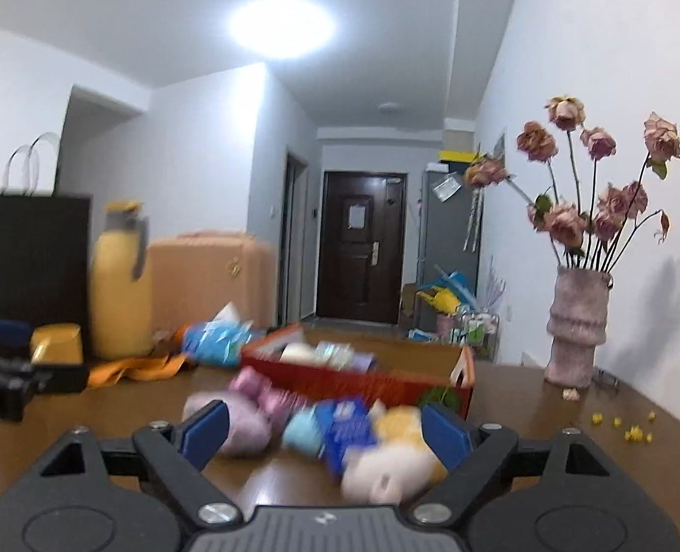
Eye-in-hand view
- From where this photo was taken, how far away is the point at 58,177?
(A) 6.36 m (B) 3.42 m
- (B) 3.42 m
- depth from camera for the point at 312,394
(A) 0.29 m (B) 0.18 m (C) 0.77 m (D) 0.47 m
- (D) 0.47 m
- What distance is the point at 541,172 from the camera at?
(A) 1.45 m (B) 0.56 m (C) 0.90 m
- (A) 1.45 m
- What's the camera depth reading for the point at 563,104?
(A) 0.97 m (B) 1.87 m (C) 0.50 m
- (C) 0.50 m
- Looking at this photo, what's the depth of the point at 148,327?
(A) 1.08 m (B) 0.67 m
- (B) 0.67 m
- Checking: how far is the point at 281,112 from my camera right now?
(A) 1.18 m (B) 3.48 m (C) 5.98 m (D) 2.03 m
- (B) 3.48 m
